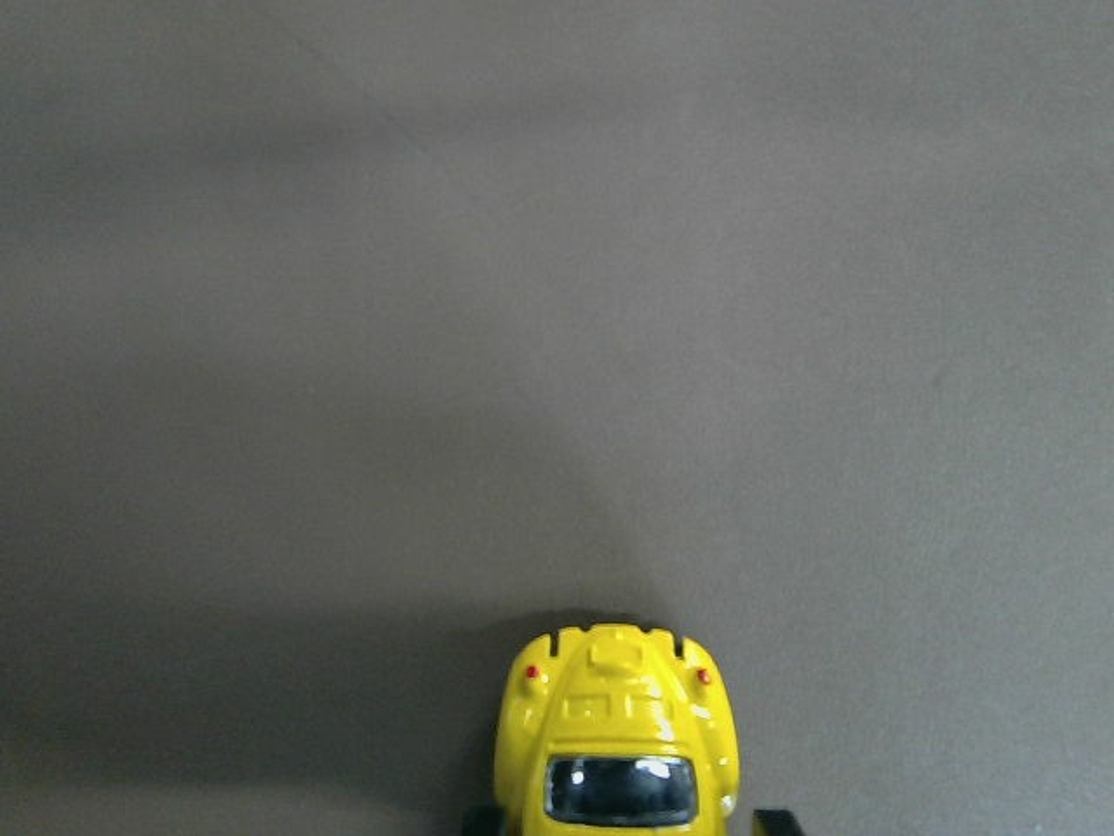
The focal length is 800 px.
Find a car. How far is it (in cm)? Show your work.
Position in the image: (617, 741)
Opposite edges: (498, 729), (733, 729)
Apparent span = 733 - 498 = 235 px
Physical span ~ 4.2 cm
Depth = focal length * physical span / apparent span = 800 * 4.2 / 235 = 14.3 cm
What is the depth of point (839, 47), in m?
0.164
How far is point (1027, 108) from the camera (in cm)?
16.4
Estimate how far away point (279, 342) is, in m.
0.169
